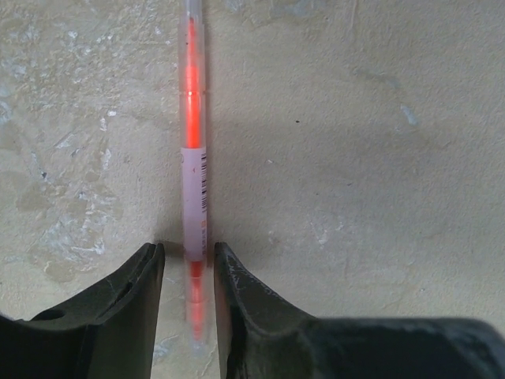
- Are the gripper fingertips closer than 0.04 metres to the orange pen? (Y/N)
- N
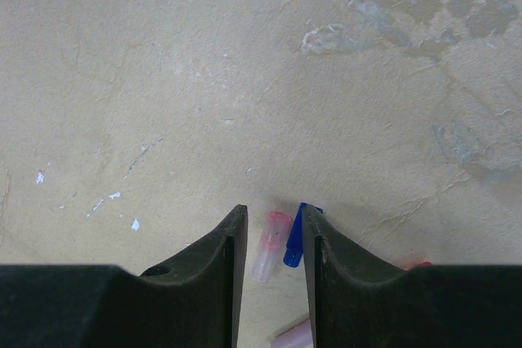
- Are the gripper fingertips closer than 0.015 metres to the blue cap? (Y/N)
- N
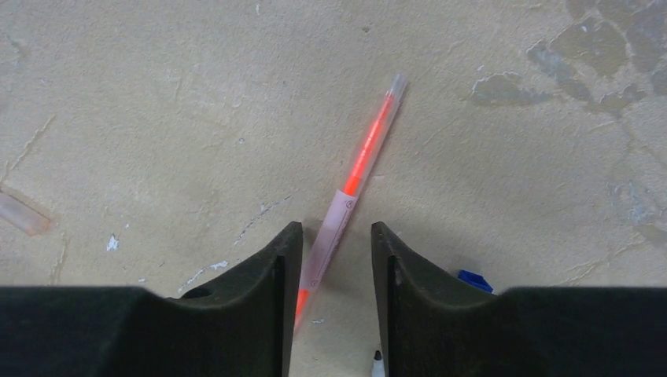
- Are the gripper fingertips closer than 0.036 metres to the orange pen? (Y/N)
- Y
